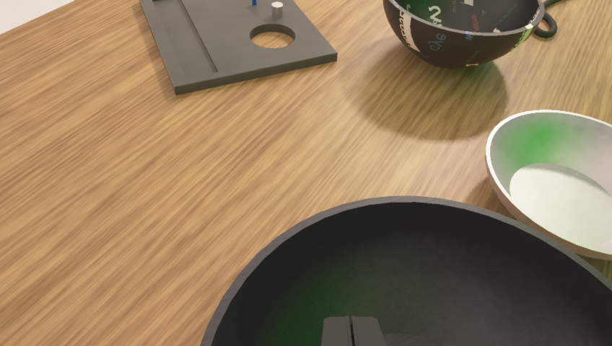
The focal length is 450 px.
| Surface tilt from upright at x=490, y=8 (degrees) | 34° |
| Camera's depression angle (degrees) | 48° |
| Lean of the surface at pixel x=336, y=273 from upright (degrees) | 37° |
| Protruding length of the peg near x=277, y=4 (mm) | 11mm |
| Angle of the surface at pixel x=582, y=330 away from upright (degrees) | 19° |
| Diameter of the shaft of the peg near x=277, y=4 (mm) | 11mm |
